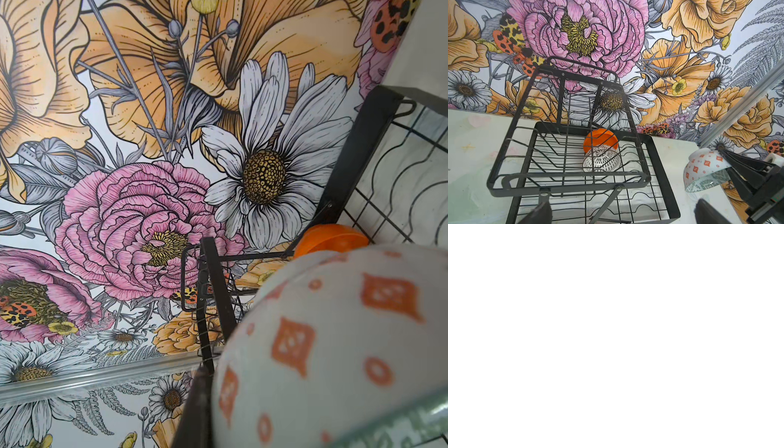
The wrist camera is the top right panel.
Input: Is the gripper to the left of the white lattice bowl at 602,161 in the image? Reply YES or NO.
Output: NO
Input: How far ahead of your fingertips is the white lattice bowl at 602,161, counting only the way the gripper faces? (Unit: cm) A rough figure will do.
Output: 26
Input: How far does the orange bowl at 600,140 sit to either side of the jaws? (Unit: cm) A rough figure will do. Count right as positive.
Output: -7
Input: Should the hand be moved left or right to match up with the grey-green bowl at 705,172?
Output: right
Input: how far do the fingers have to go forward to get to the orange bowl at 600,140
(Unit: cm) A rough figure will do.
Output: 33
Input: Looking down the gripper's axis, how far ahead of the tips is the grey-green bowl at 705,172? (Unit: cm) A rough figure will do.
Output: 13
